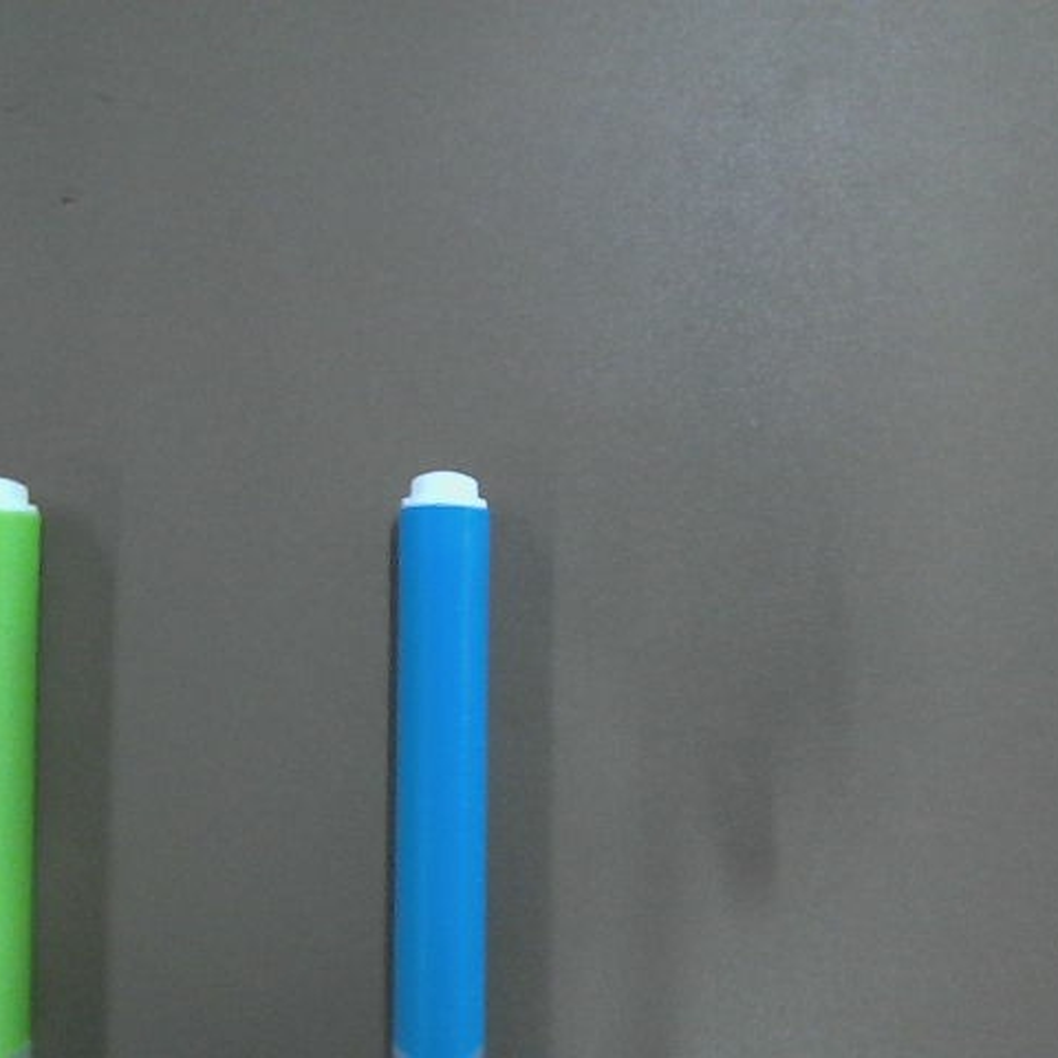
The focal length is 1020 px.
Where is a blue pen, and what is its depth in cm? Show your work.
Location: (441, 594)
Edges: (398, 764), (486, 765)
Size in pixels = √((486 − 398)² + (765 − 764)²) = 88 px
Physical size ≈ 1.5 cm
Distance from the camera = focal length × physical size / size in pixels = 1020 × 1.5 / 88 = 17.4 cm
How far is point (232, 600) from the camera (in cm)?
18.8
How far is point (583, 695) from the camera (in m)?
0.187
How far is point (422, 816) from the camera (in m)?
0.173
